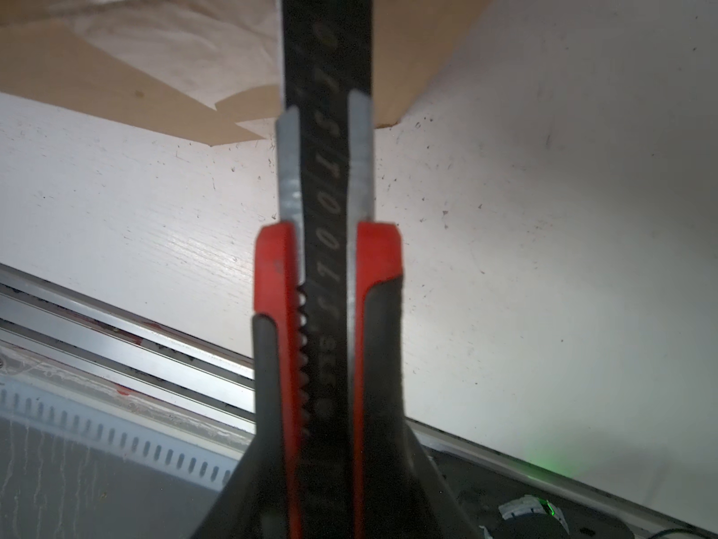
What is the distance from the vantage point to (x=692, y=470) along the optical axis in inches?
11.60

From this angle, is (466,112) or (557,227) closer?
(466,112)

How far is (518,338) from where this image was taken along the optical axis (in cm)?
25.5

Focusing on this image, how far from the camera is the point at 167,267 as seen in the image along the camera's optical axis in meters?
0.227

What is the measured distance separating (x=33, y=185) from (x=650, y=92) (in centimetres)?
44.0

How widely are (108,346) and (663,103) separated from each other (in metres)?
0.447

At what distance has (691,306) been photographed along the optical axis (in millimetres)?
255

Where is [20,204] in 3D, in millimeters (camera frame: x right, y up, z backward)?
(-259, 46, -209)

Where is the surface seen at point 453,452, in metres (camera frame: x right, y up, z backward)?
(0.081, -0.149, -0.274)

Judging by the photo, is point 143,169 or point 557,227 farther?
point 557,227

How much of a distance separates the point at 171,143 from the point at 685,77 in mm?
348

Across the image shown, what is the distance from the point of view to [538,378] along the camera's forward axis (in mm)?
266

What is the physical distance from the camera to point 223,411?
262mm

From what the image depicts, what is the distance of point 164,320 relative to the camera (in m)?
0.238

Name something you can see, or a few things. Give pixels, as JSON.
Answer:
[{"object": "red-and-black utility knife", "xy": [274, 261]}]

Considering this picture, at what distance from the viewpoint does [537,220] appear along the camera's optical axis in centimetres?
23.2

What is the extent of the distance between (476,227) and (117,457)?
0.367 meters
